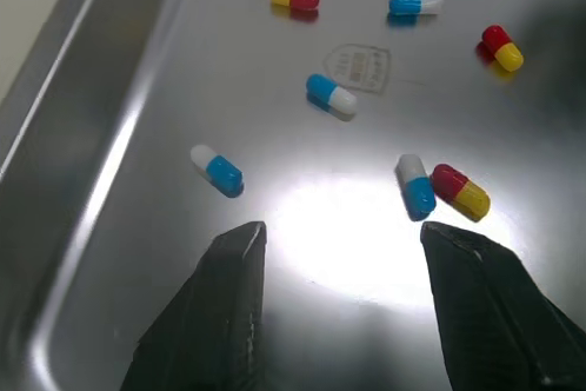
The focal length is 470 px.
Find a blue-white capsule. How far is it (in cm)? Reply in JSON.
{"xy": [214, 167], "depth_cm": 14.5}
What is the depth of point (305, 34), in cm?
17.2
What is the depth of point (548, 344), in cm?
6.1
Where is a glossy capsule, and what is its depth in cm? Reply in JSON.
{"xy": [455, 189], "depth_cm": 14.0}
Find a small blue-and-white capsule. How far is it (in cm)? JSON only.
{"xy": [332, 97], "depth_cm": 15.5}
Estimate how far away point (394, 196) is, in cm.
14.6
